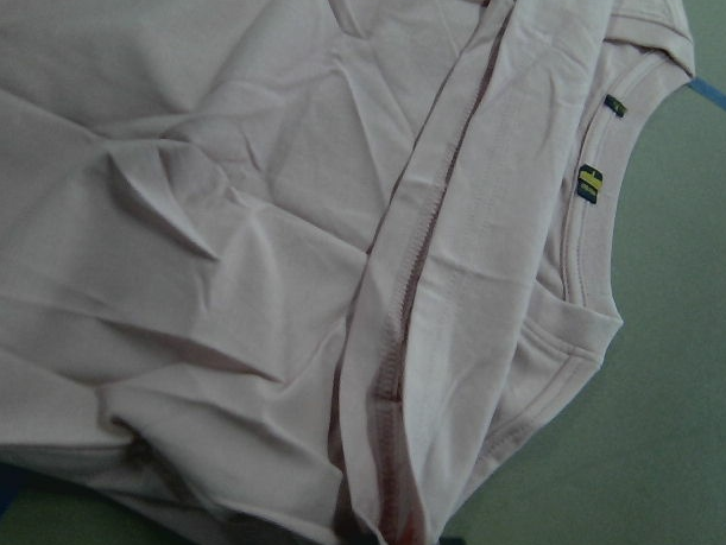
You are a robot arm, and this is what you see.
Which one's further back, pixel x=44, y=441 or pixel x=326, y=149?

Pixel x=326, y=149

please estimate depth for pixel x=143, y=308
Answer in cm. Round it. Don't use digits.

Seventeen centimetres

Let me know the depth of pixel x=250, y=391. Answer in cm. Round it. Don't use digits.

Seventeen centimetres

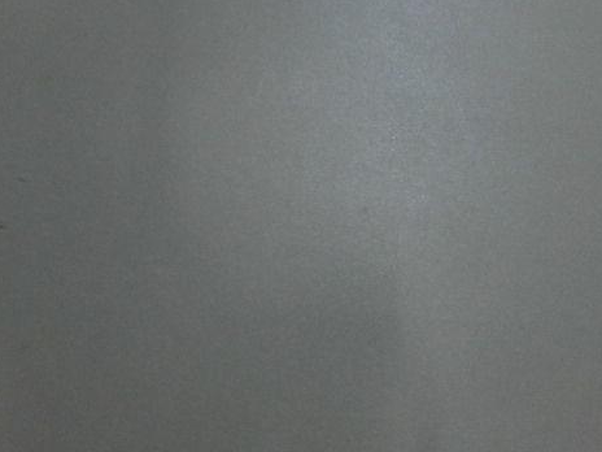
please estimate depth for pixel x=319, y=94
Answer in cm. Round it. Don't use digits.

Twenty-eight centimetres

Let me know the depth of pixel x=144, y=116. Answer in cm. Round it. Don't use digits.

Twenty-seven centimetres

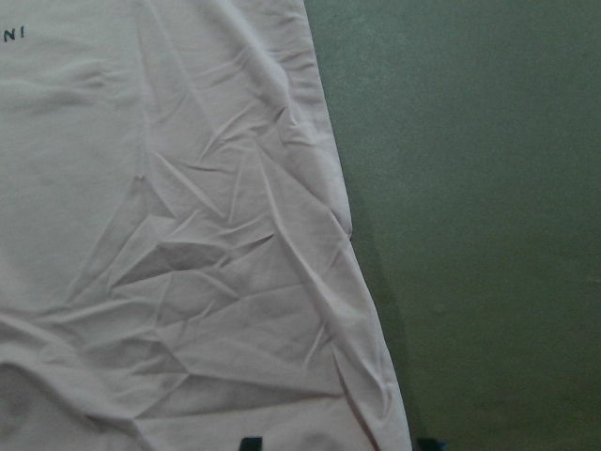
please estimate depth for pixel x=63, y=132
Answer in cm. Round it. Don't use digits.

Twenty-five centimetres

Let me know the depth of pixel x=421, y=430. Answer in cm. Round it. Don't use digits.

Nineteen centimetres

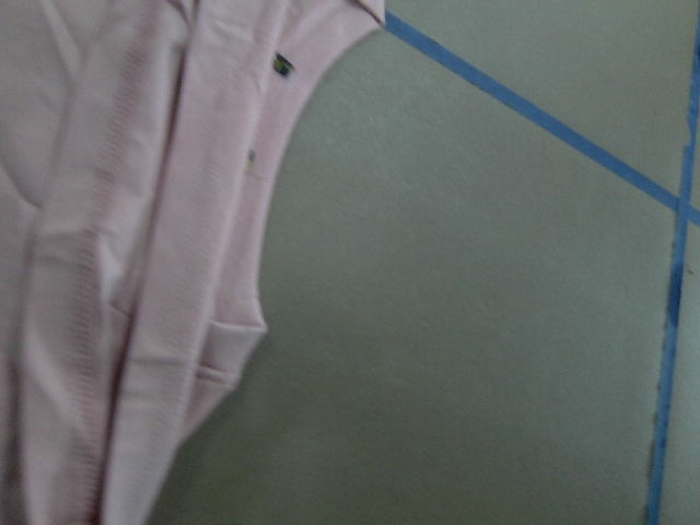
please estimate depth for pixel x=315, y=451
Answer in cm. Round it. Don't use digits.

Nineteen centimetres

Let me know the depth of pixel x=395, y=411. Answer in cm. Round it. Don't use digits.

Twenty-one centimetres

